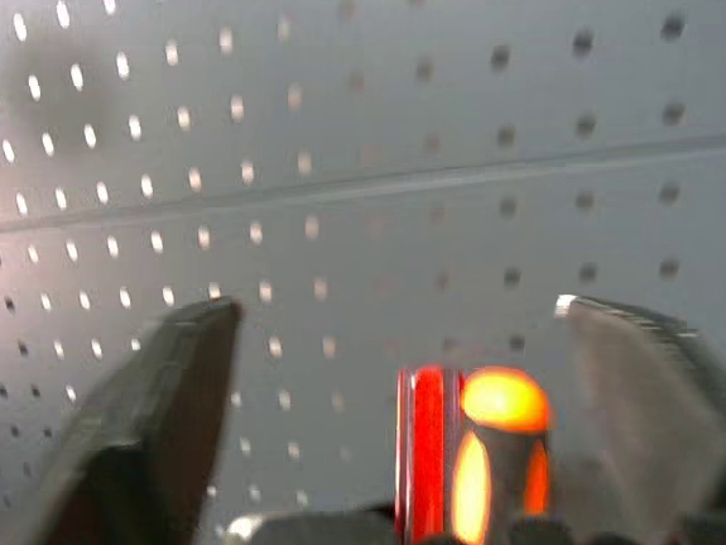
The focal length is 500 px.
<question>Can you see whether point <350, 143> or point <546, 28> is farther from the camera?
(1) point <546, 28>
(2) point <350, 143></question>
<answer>2</answer>
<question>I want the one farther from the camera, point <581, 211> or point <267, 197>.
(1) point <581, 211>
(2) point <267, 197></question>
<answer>2</answer>
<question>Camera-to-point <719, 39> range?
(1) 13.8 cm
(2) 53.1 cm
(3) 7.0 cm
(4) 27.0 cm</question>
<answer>1</answer>
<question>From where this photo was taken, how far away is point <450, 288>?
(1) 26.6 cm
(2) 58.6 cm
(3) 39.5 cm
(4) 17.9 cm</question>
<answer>4</answer>
